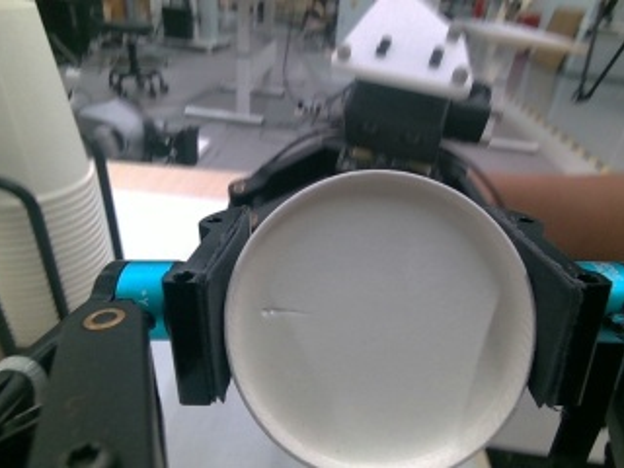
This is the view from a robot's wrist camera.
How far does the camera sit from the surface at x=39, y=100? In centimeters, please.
About 21.5 centimeters.
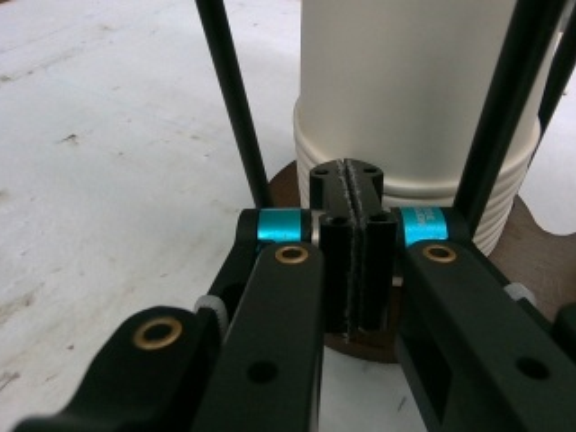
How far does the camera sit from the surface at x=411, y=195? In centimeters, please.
About 9.9 centimeters.
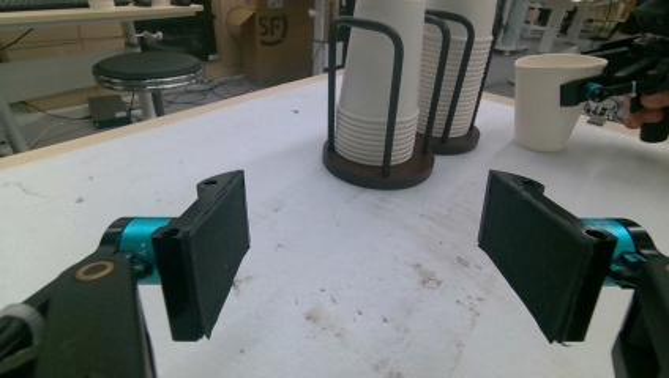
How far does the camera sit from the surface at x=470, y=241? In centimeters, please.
About 24.4 centimeters.
